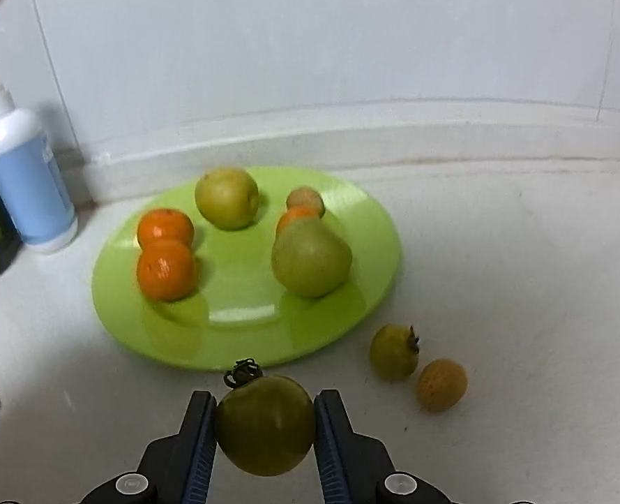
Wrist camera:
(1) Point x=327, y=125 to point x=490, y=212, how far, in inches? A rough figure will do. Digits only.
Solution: 7
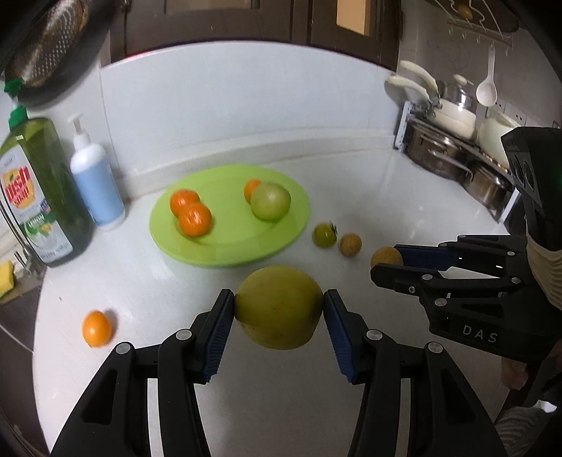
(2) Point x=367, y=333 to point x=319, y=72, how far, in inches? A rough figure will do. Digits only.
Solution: 18
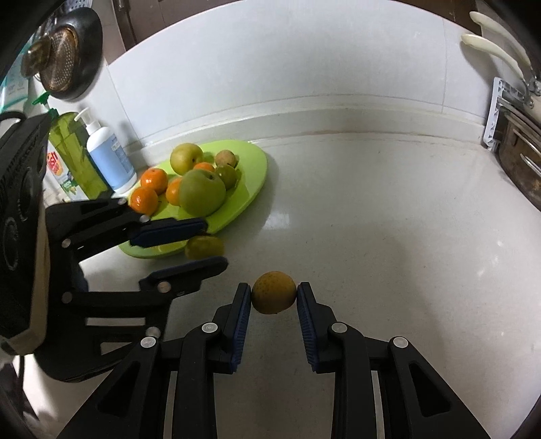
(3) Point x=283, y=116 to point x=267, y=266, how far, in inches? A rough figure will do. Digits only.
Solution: 10
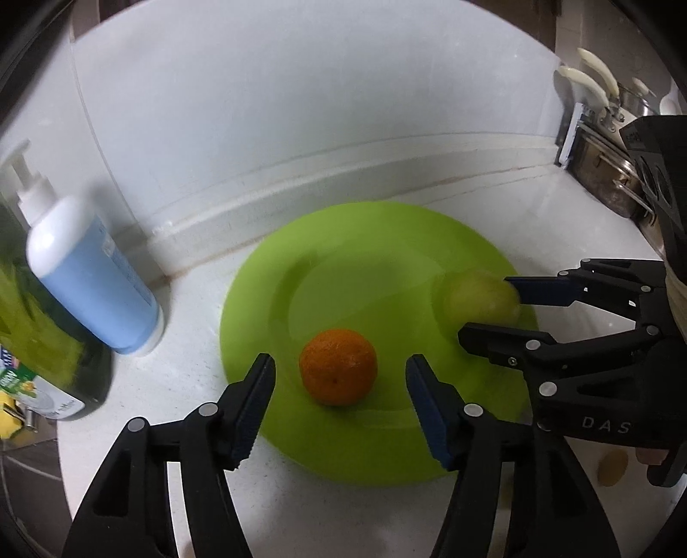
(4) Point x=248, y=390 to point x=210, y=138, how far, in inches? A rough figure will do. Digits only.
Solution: 7
